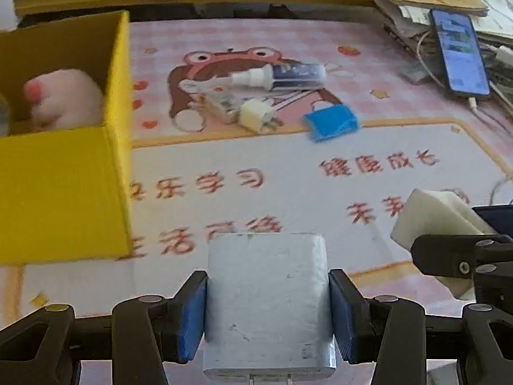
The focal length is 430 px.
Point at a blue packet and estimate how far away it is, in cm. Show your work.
Position in the image: (331, 125)
Endpoints: (308, 128), (354, 114)
Size in the image = sqrt((354 - 308)^2 + (128 - 114)^2) = 48 px
Actual size: about 5.5 cm
Depth = focal length * actual size / size in the image = 430 * 5.5 / 48 = 49.3 cm
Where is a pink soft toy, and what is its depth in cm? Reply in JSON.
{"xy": [67, 99], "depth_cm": 35.2}
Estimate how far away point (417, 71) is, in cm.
60.2
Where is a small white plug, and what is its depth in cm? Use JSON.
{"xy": [256, 119], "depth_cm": 44.2}
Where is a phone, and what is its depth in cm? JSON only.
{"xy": [460, 56], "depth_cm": 58.0}
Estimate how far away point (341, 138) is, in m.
0.466
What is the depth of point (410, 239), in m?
0.197
